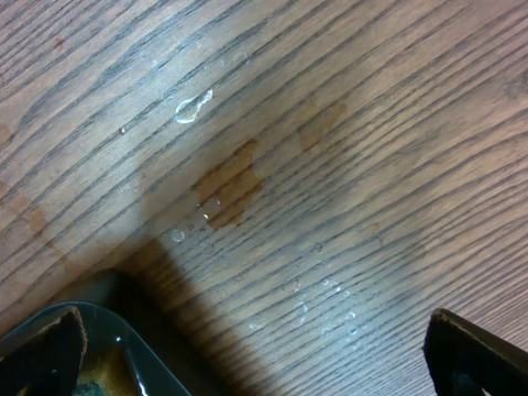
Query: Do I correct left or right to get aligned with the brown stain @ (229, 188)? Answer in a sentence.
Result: To grasp the brown stain @ (229, 188), the jaws have to slide left.
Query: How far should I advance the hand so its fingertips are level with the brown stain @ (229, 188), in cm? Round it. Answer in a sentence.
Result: The forward offset of the brown stain @ (229, 188) from the gripper's fingertips along the gripper's pointing direction is 9 centimetres.
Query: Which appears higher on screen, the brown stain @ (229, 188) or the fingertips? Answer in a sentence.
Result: The brown stain @ (229, 188) is higher in the photo.
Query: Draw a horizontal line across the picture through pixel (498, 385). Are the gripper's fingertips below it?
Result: No.
